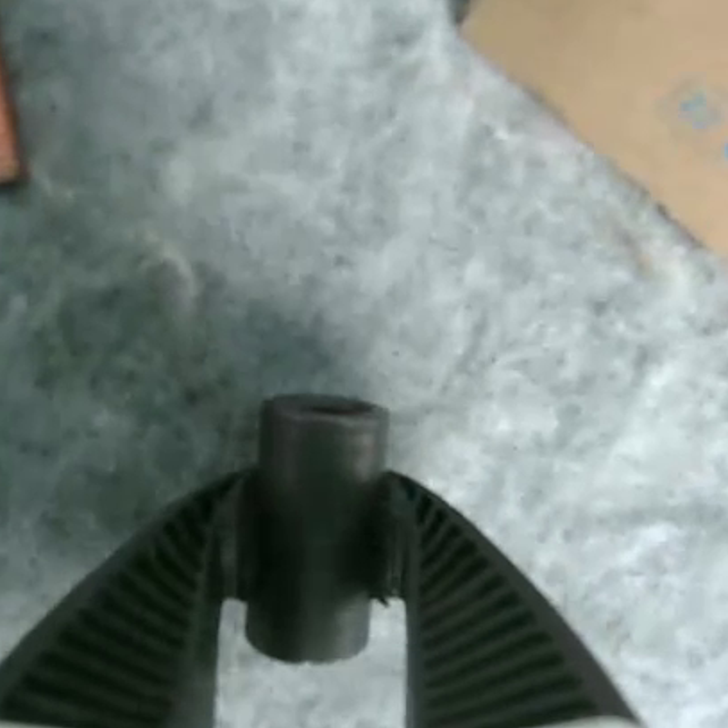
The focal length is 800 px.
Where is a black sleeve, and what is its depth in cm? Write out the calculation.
Position in the image: (321, 442)
Edges: (315, 396), (315, 662)
Size in the image = 662 - 396 = 266 px
Actual size ≈ 3.6 cm
Distance = focal length * actual size / size in the image = 800 * 3.6 / 266 = 10.8 cm
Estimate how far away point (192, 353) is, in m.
0.125
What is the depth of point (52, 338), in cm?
12.2
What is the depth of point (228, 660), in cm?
12.1
